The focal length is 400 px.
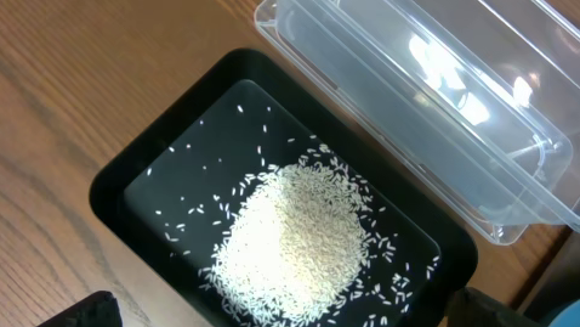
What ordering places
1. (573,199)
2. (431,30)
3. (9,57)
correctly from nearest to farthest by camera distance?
1. (573,199)
2. (9,57)
3. (431,30)

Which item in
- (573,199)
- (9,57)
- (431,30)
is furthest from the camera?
(431,30)

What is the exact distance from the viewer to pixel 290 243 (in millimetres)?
338

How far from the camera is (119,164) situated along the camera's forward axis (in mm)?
312

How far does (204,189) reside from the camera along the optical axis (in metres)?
0.34

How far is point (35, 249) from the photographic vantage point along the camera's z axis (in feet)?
1.02

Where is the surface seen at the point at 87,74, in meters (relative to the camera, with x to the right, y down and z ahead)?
(-0.184, -0.080, 0.354)

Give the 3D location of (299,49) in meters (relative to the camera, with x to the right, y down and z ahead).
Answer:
(0.008, -0.109, 0.380)

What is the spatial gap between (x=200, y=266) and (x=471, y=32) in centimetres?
32.9

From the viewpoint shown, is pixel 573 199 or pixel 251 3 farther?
pixel 251 3

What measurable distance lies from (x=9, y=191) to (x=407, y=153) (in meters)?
0.35

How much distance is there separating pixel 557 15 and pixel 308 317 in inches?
12.39

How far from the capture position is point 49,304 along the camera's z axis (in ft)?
0.99

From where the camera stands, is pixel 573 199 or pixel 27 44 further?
pixel 27 44

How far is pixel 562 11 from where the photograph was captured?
454 millimetres

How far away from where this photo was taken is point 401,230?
356 mm

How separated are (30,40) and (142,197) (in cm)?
18.2

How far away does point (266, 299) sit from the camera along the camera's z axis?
12.77 inches

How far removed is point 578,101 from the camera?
34.5 cm

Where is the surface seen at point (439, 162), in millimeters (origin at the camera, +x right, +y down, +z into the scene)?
(130, -1, 344)

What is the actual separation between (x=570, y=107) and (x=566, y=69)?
3.9cm

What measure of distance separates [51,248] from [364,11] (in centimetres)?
36.4

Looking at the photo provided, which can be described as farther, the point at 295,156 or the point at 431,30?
the point at 431,30
